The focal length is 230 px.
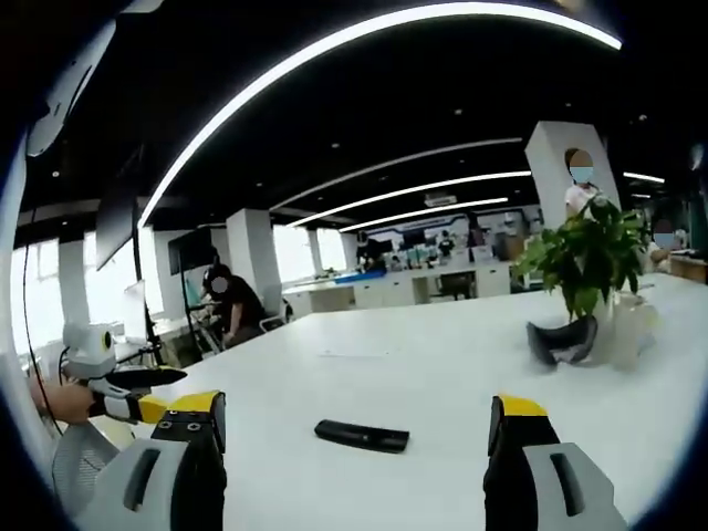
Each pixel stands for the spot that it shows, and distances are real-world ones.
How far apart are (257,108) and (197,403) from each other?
7.492ft

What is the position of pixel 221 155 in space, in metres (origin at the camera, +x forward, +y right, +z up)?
(2.013, -1.499, 1.444)

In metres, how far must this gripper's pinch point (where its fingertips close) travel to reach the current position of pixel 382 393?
0.337

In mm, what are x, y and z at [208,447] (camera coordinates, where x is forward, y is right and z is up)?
(56, -53, -59)

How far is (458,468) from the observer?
0.196 meters

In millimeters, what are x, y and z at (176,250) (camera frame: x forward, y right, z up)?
(1560, -1537, 288)

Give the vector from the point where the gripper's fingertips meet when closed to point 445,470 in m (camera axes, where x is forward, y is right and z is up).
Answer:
(0.072, 0.097, -0.170)

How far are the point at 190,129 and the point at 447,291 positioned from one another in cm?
382.9

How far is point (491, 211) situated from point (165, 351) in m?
6.424

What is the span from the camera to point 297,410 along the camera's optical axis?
398 mm

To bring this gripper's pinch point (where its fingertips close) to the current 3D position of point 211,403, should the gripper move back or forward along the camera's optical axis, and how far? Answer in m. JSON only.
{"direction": "back", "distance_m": 0.046}

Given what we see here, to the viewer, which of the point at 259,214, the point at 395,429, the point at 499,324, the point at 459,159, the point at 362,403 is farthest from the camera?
the point at 259,214

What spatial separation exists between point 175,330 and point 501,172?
5.286 meters

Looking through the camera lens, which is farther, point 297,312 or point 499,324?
point 297,312

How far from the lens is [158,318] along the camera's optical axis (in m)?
2.833

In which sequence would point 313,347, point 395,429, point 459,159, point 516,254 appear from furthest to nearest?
point 459,159 > point 516,254 > point 313,347 > point 395,429

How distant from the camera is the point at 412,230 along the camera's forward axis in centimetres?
501.0

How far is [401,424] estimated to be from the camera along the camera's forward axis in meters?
0.315

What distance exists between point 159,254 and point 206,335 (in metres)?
2.486

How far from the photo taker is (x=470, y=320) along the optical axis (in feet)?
2.396

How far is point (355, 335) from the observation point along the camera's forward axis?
83.2 centimetres

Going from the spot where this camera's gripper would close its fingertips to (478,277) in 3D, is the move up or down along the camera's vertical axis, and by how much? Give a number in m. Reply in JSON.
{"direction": "up", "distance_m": 0.133}

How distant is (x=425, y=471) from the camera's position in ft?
0.679

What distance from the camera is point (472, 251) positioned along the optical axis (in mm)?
2962

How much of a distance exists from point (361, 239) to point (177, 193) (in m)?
2.964

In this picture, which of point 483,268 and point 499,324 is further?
point 483,268

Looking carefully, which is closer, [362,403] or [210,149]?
[362,403]
